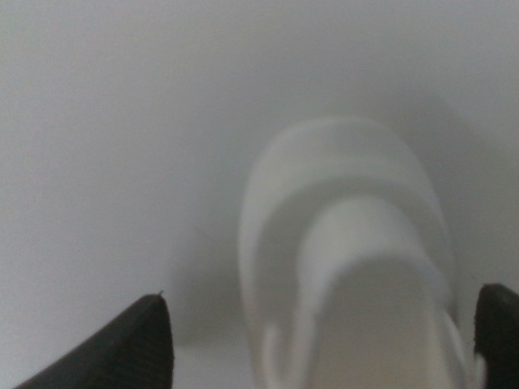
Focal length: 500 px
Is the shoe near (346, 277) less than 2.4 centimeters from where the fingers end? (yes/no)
Yes.
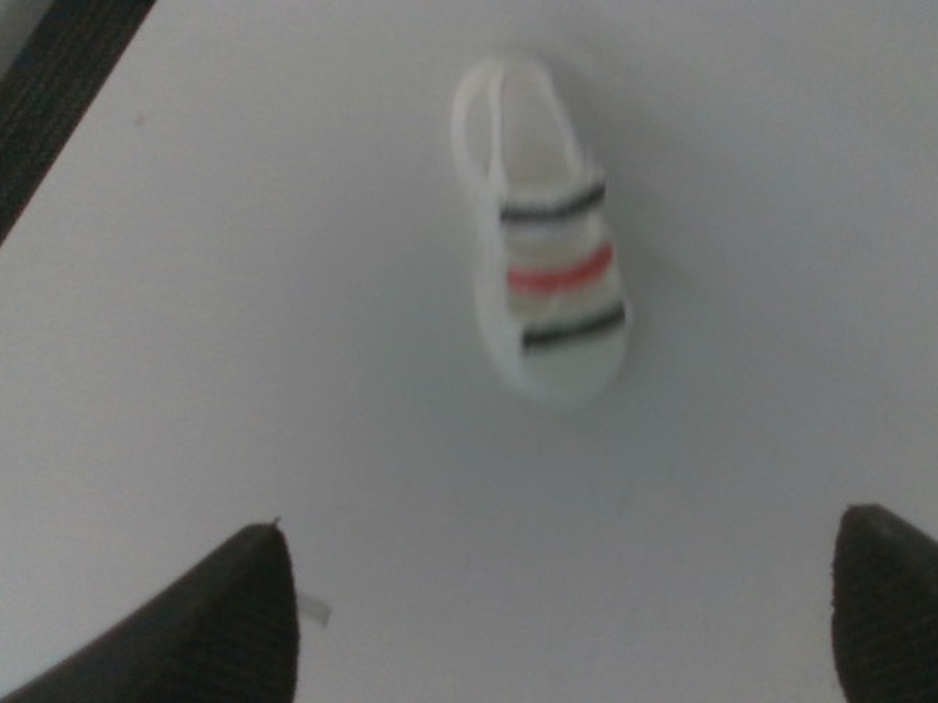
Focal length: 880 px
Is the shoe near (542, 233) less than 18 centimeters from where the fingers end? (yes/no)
No.
